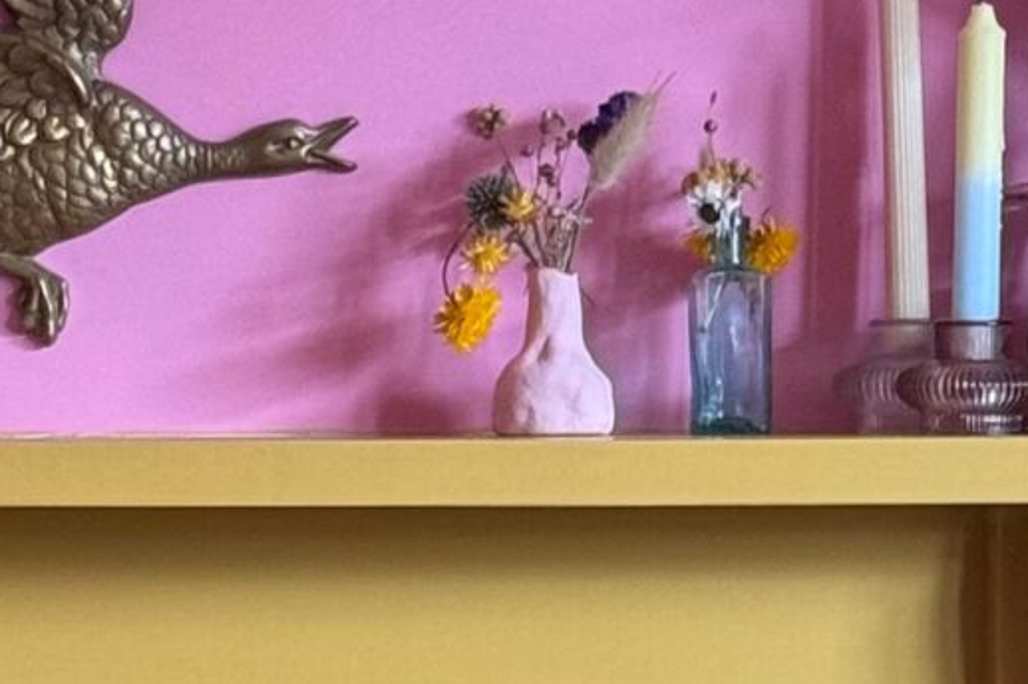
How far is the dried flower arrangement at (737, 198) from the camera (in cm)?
249.8
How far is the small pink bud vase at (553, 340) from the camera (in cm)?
246.7
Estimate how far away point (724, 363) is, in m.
2.496
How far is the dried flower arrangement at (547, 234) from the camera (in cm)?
251.0
